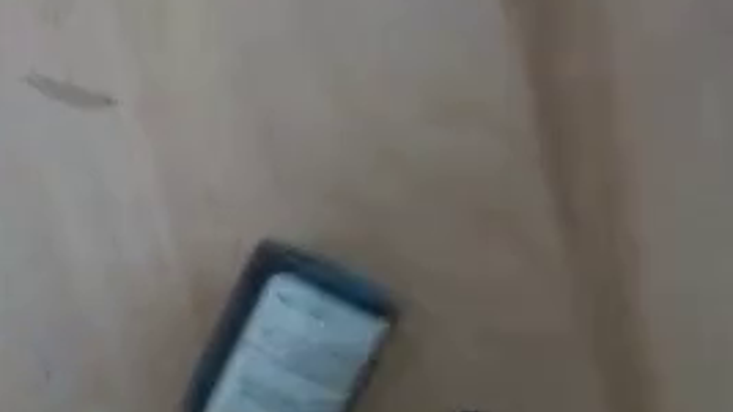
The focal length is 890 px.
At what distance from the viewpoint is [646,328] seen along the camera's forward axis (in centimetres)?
11.1

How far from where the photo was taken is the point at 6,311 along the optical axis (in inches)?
4.43

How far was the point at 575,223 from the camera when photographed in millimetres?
112

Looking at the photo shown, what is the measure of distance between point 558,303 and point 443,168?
0.021 metres

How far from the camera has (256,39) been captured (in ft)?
0.370

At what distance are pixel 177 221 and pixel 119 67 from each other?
0.021m

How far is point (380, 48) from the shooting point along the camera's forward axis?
112mm

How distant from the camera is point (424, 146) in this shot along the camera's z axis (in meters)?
0.112

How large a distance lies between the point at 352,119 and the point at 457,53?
1.4 centimetres

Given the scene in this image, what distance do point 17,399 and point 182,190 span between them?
0.036 metres

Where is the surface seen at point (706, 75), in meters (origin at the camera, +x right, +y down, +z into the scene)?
(0.038, -0.014, 0.112)

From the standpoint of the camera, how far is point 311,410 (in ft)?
0.324

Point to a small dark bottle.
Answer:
(273, 383)

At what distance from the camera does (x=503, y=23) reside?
11.2 centimetres

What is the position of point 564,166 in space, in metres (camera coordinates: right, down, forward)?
(0.022, -0.004, 0.112)
